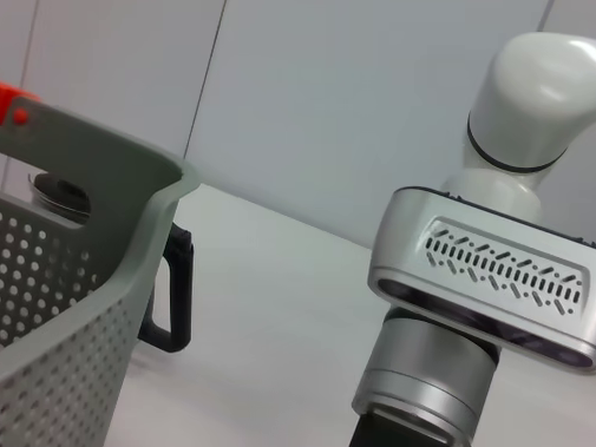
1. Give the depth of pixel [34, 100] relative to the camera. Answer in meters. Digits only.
0.411
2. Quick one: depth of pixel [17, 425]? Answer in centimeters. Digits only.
27.4
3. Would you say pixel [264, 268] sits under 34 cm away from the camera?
nope
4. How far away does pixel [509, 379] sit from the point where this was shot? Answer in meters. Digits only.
0.710
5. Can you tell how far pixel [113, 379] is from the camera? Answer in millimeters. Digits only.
371
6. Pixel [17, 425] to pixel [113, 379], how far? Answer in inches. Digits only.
3.9
